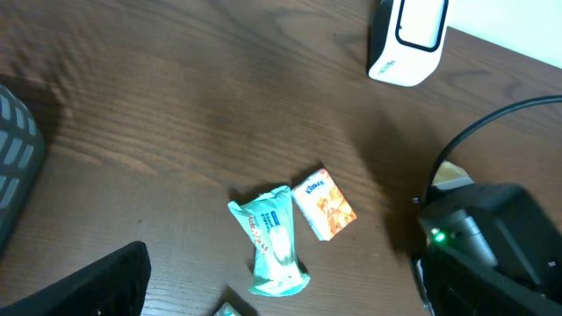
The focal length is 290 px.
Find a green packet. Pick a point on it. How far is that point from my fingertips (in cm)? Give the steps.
Where the fingertips would meet: pixel (280, 259), depth ≈ 9.5 cm
Green packet: pixel (264, 216), depth ≈ 31.5 cm
Forward = object depth - fingertip depth = 31.5 - 9.5 = 22.0 cm
Right of the fingertips ≈ -2.0 cm
Down from the fingertips ≈ 3.0 cm
Distance = √(forward² + right² + down²) = √(22.0² + (-2.0)² + 3.0²) = 22.3 cm
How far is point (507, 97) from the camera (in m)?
0.51
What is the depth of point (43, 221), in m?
0.29
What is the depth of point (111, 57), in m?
0.34
